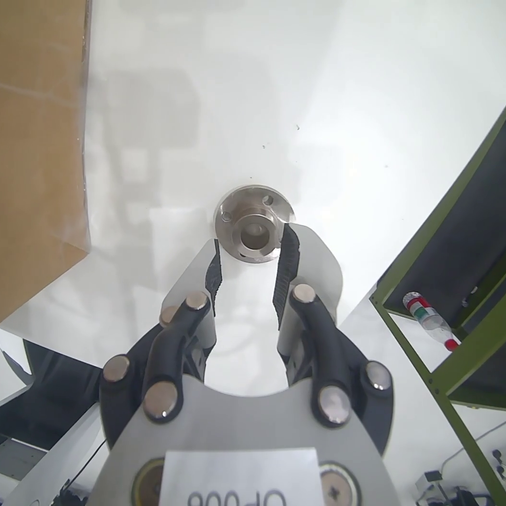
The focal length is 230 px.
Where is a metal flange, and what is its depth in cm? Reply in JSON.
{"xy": [254, 211], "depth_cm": 14.7}
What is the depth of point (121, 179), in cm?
15.5
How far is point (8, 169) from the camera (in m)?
0.098
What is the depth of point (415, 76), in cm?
12.1
